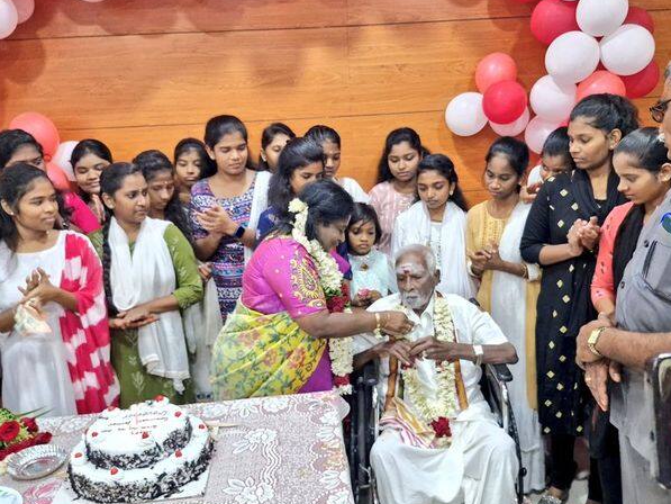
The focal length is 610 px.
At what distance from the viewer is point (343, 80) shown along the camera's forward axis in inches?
168

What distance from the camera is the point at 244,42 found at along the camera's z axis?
164 inches

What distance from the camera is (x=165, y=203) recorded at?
3485 mm

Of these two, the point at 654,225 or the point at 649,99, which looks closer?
the point at 654,225

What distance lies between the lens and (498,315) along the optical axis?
3.31m

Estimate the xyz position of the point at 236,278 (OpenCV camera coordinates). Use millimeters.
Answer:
(-565, 153, 3521)

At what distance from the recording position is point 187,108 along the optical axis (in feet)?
13.9

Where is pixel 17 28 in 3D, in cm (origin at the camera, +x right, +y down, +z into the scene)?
(-205, -144, 410)

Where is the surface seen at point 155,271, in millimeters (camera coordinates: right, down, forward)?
(-908, 101, 3125)

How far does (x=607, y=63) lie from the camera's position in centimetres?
376

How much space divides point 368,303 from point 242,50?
2093 millimetres

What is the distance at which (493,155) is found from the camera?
3284 millimetres

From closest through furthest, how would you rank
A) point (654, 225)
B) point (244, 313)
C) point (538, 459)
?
1. point (654, 225)
2. point (244, 313)
3. point (538, 459)

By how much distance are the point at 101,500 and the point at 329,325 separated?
1065 mm

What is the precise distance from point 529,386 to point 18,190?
2.63 metres

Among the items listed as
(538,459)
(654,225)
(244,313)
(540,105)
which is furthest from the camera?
(540,105)

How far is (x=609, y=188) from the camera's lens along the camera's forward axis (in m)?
2.79

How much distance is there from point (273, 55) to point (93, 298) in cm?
216

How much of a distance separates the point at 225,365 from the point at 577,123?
1.93 meters

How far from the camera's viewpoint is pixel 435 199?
343 centimetres

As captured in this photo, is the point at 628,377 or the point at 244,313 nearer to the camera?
the point at 628,377

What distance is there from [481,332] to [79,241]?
1912 mm

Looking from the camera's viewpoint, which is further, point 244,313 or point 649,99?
point 649,99
